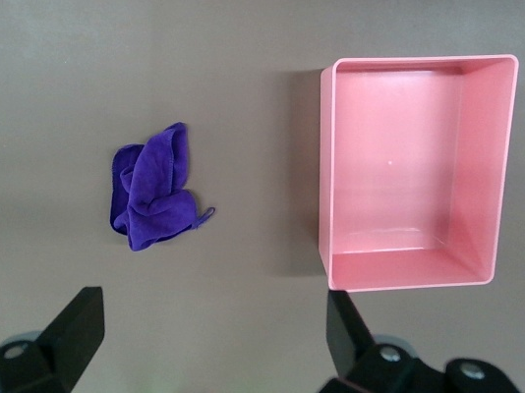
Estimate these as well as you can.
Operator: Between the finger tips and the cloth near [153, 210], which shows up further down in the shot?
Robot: the finger tips
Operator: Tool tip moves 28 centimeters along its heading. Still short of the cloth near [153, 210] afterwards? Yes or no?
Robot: yes
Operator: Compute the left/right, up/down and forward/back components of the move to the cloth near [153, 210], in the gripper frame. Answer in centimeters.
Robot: 11.5 centimeters left / 5.9 centimeters down / 37.9 centimeters forward
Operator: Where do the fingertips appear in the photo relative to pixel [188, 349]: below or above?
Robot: above
